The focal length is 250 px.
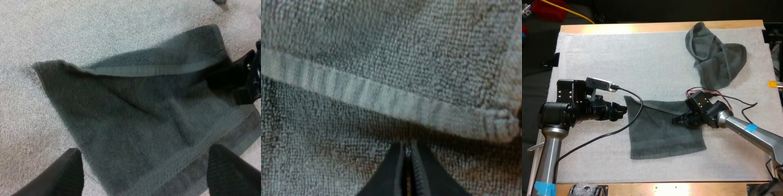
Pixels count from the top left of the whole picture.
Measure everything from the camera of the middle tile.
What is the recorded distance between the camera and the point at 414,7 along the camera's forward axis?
0.11 m

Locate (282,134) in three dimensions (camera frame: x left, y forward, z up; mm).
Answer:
(65, 146, -19)

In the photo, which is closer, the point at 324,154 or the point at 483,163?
the point at 483,163

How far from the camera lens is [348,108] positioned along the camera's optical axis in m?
0.13

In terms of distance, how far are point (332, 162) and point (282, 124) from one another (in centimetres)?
3.7

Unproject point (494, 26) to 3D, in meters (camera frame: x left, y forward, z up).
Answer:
(-0.040, 0.100, 0.030)

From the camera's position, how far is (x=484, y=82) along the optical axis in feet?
0.34

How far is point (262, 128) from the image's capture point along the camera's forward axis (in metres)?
0.15

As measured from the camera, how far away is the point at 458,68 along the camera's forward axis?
10.7 cm

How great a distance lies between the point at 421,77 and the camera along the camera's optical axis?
0.368ft

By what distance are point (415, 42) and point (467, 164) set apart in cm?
6.2

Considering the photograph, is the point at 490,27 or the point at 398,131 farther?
the point at 398,131

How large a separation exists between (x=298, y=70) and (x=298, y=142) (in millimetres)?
44

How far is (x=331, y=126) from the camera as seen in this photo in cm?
13.6

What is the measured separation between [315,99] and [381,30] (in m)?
0.05

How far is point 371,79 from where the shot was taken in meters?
0.12

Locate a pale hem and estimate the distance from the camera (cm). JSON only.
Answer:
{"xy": [384, 98], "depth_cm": 11.8}
